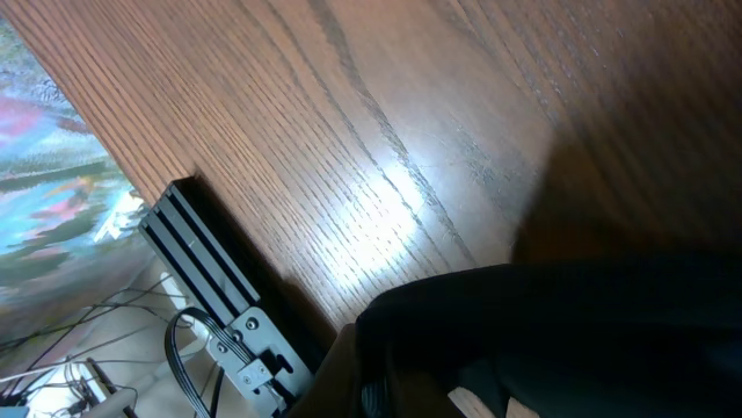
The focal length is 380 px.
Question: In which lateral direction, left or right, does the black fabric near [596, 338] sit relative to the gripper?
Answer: Confirmed: right.

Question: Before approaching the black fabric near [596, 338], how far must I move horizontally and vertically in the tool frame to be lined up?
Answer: The gripper should go 10.8 cm to the right and 6.3 cm down.

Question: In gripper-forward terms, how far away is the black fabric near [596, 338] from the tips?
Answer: 6.4 cm from the fingertips.

